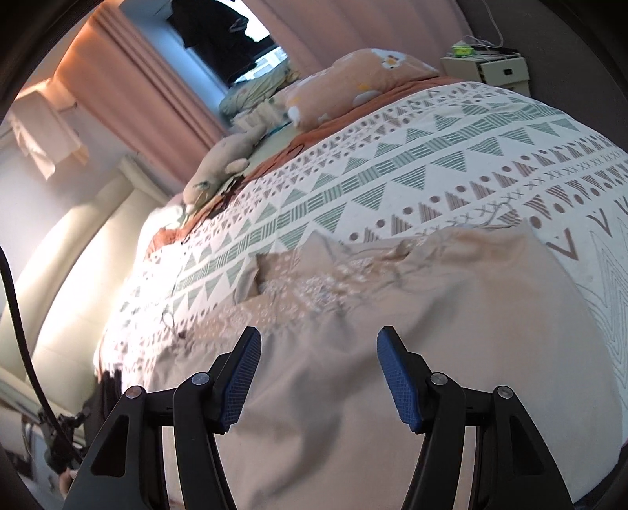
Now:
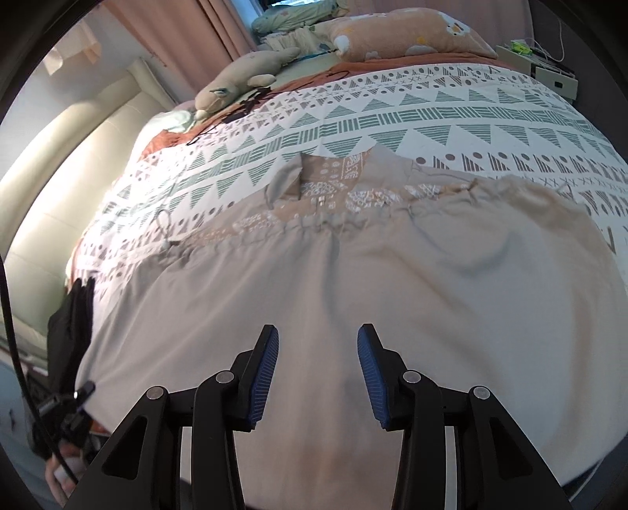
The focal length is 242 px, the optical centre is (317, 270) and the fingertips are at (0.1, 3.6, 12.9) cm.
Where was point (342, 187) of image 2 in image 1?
[289, 281]
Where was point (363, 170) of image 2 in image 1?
[302, 262]
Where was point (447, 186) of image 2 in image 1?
[375, 257]
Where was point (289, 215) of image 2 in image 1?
[256, 306]
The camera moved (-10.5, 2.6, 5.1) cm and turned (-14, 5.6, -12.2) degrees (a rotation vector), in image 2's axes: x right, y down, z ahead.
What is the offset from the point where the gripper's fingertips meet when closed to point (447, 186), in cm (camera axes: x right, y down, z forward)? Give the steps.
Same point in image 1: (375, 257)
Lens distortion: too large to triangulate
Depth by eye ~ 24.5 cm
Right of the camera ~ 15.4 cm
Down from the camera ~ -9.9 cm
Offset = (right, down, depth) - fingertips = (15.4, -9.9, 24.5) - (0.1, 3.6, 12.9) = (15.3, -13.5, 11.6) cm
Is that point where the fingertips would close? no
